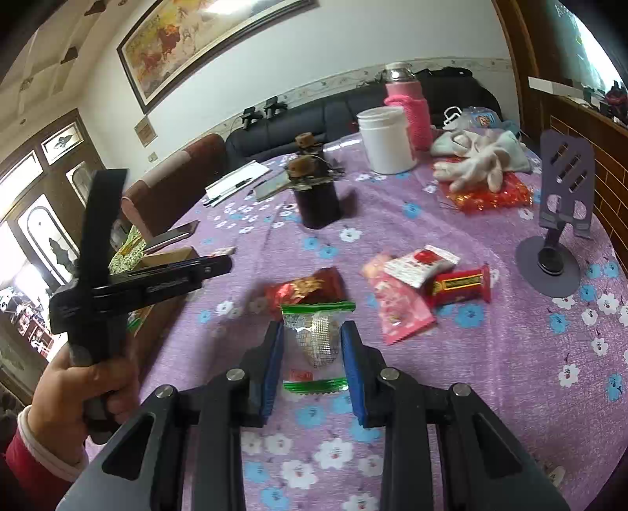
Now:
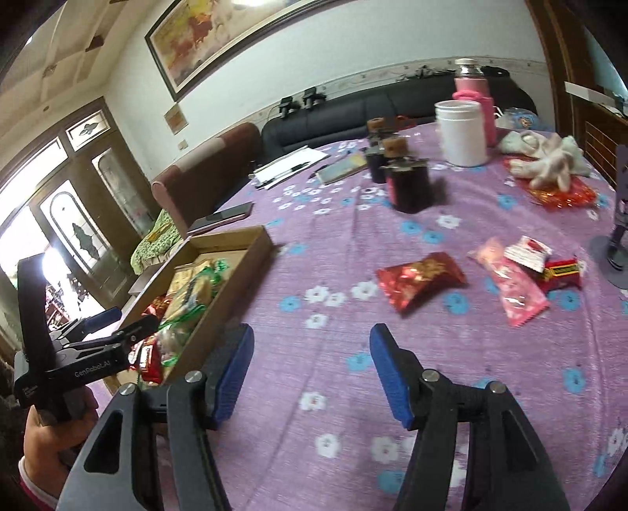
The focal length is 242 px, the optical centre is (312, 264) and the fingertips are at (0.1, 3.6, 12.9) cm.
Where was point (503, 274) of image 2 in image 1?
[380, 289]
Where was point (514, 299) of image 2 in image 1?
[389, 316]
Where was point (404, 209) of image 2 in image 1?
[311, 225]
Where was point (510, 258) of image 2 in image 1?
[388, 273]
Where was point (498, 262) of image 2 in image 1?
[377, 277]
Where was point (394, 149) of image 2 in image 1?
[296, 169]
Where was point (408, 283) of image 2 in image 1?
[287, 300]
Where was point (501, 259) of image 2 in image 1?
[380, 274]
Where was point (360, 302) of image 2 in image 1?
[253, 316]
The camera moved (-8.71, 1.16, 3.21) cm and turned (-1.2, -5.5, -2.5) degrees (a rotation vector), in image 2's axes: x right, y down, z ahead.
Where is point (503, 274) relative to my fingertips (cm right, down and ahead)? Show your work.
In image 1: (380, 289)
Lens distortion: too large to triangulate
Depth ≈ 15.7 cm
Right of the camera ≈ 16.1 cm
Down from the camera ≈ 0.8 cm
From the fingertips = (right, down, depth) - fingertips = (16.1, 0.8, 15.7) - (0.1, 3.6, 12.9) = (16.0, -2.8, 2.8) cm
Is that point where the fingertips would close? no
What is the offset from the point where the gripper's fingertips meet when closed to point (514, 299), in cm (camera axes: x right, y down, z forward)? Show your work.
In image 1: (389, 316)
Lens distortion: too large to triangulate
Depth ≈ 14.1 cm
Right of the camera ≈ 16.2 cm
Down from the camera ≈ 2.8 cm
From the fingertips = (right, down, depth) - fingertips = (16.2, 2.8, 14.1) - (0.1, 3.6, 12.9) = (16.1, -0.8, 1.2) cm
Is that point where the fingertips would close? no
